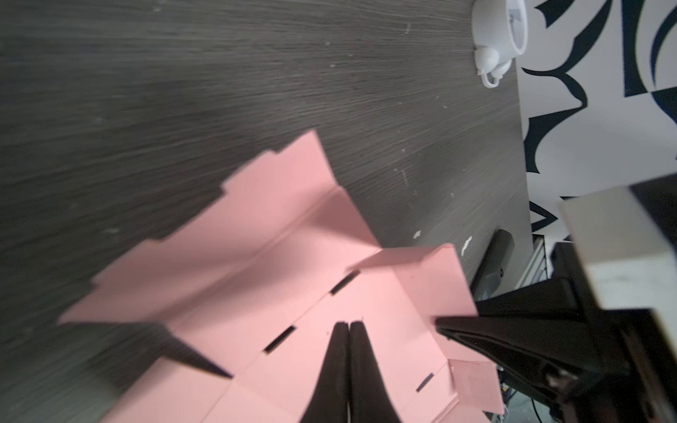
Operator: Can you see whether the point at [617, 278] or the white alarm clock located at [501, 32] is farther from the camera?
1) the white alarm clock located at [501, 32] 2) the point at [617, 278]
Robot: 1
Operator: What distance is the point at [134, 142] from the camera at?
1) 21.8 centimetres 2) 5.2 centimetres 3) 10.7 centimetres 4) 44.7 centimetres
Robot: 3
Operator: What's the z-distance of the point at [547, 400] from the camera?
1) 29.3 centimetres 2) 52.7 centimetres 3) 16.3 centimetres 4) 94.7 centimetres
Robot: 3
Operator: The point at [318, 37] — depth?
1) 16.7 centimetres 2) 9.3 centimetres
Robot: 1
Operator: how far between the white alarm clock located at [501, 32] and the point at [617, 278]
1) 67.9 centimetres 2) 33.2 centimetres 3) 283.6 centimetres 4) 138.8 centimetres
Robot: 2
Operator: Can you tell me which is farther away, the point at [499, 260] or the point at [572, 297]?
1) the point at [572, 297] 2) the point at [499, 260]
Robot: 2
Operator: camera to the point at [459, 88] distance pls
1) 17.3 centimetres 2) 29.7 centimetres
Robot: 2
Operator: How far off is the point at [499, 260] from the point at [459, 88]?
1) 23.2 centimetres 2) 11.8 centimetres
Robot: 1
